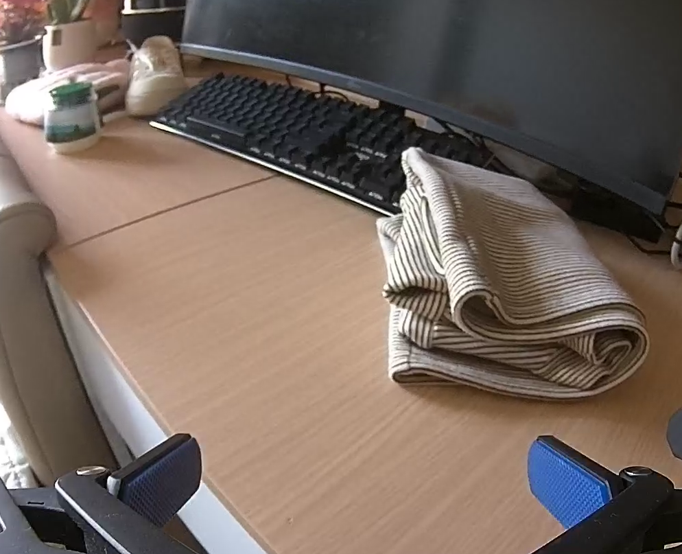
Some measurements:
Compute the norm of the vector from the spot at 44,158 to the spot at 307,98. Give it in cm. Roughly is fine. 36
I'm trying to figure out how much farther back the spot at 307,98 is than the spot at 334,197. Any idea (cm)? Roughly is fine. 9
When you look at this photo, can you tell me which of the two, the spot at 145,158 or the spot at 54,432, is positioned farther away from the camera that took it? spot at 145,158
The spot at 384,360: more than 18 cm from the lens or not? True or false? true
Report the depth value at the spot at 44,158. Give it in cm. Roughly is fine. 60
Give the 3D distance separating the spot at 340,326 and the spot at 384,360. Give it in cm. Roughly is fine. 4
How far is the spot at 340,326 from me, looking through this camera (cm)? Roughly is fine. 36
